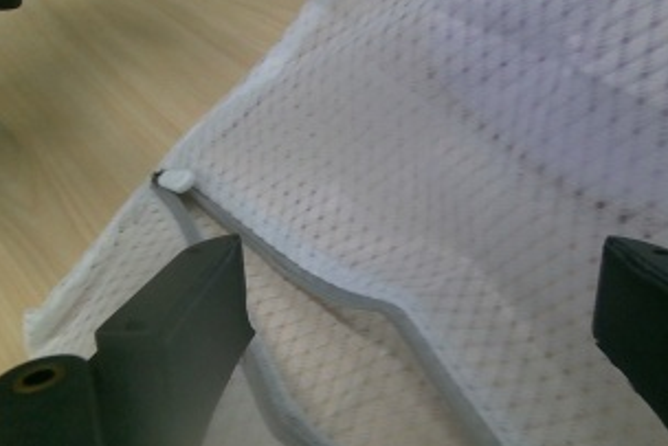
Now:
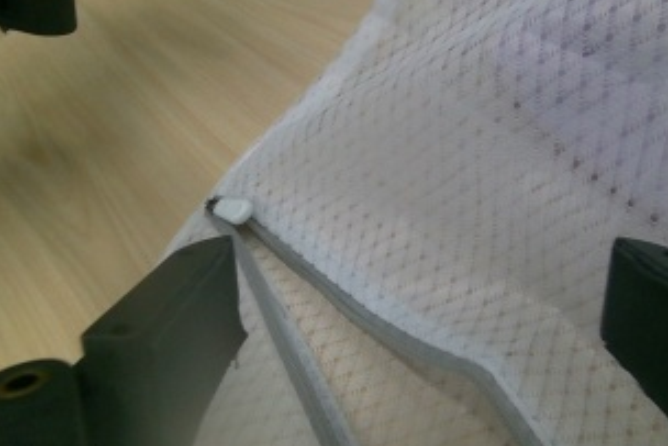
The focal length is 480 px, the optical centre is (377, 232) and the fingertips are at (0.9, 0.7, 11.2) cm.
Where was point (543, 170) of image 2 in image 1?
[454, 133]
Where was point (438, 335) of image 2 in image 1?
[360, 282]
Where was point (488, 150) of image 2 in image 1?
[407, 117]
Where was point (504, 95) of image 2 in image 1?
[419, 67]
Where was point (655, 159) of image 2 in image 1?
[559, 126]
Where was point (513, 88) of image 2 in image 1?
[426, 61]
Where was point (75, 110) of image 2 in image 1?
[24, 93]
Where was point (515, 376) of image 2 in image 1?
[428, 316]
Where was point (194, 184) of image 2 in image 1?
[141, 160]
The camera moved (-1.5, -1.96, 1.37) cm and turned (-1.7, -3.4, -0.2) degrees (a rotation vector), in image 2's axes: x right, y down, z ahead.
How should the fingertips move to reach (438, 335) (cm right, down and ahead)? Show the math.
Same point in image 1: (360, 282)
Lens distortion: small
With the camera's turn undone = (360, 282) rotated by (1.7, 3.4, 0.2) degrees = (388, 268)
Parallax in y = 268 - 335 = -67 px
Pixels from centre = 268 - 232 = 36 px
Depth = (focal length * move down - pixels from centre * move ahead) / parallax = (480 * (-1.96) - 36 * 1.37) / (-67) = (-940.8 - 49.32) / (-67) = -990.12 / (-67) = 14.8 cm
Right of the camera = (x - centre x) * depth / focal length = (438 - 377) * 14.8 / 480 = 1.9 cm
Down from the camera = (y - centre y) * depth / focal length = (335 - 232) * 14.8 / 480 = 3.2 cm
From the fingertips = (right, down, depth) - fingertips = (1.9, 3.2, 14.8) - (0.9, 0.7, 11.2) = (1.0, 2.5, 3.6) cm
Between the fingers? no
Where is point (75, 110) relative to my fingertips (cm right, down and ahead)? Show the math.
Same point in image 1: (24, 93)
Lens distortion: small
With the camera's turn undone = (24, 93) rotated by (1.7, 3.4, 0.2) degrees = (64, 82)
Parallax in y = 82 - 110 = -28 px
Pixels from centre = 82 - 232 = -150 px
Depth = (focal length * move down - pixels from centre * move ahead) / parallax = (480 * (-1.96) - (-150) * 1.37) / (-28) = (-940.8 - (-205.5)) / (-28) = -735.3 / (-28) = 26.3 cm
Right of the camera ~ -16.8 cm
Down from the camera ~ -6.7 cm
From the fingertips = (right, down, depth) - fingertips = (-16.8, -6.7, 26.3) - (0.9, 0.7, 11.2) = (-17.7, -7.4, 15.1) cm
Between the fingers? no
